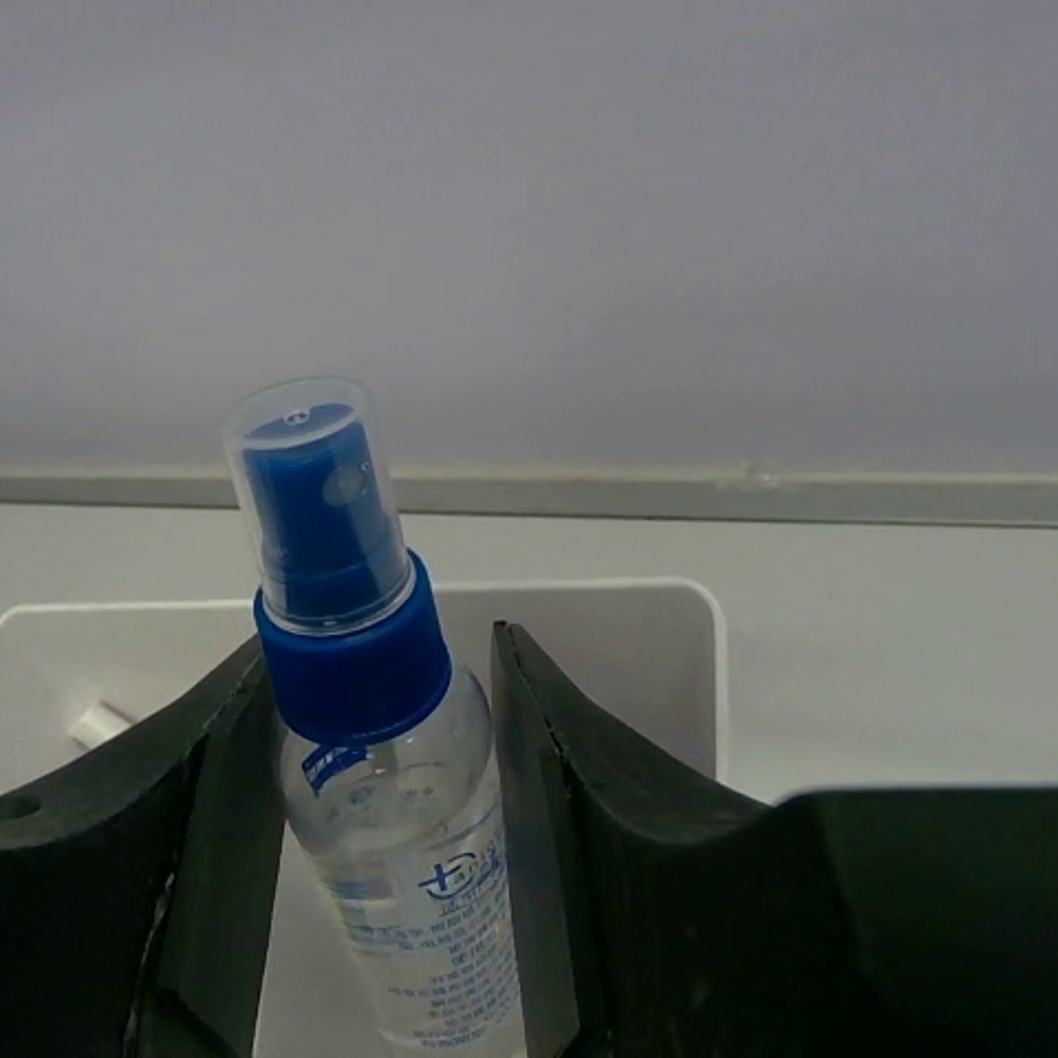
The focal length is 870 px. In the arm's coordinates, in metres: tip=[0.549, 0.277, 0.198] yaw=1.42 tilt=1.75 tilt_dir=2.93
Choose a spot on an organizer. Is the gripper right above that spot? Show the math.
Organizer: pixel (598, 640)
Going straight down, the gripper lands at: (583, 1017)
Error right in the picture ≈ 0.032 m
Error up in the picture ≈ 0.031 m
Picture right, in the arm's axes = (cos(yaw), sin(yaw)) = (cos(1.42), sin(1.42)) = (0.150, 0.989)
Picture up, in the arm's axes = (-sin(yaw), cos(yaw)) = (-0.989, 0.150)
Move = error right × picture right + error up × picture up = 0.032 × (0.150, 0.989) + 0.031 × (-0.989, 0.150) = (-0.026, 0.036) m
New position = tip + move = (0.549, 0.277) + (-0.026, 0.036) = (0.523, 0.313) m
Distance to move = √((-0.026)² + 0.036²) = 0.044 m
Lined up (within 0.02 m)? 0.044 ≥ 0.02, so no
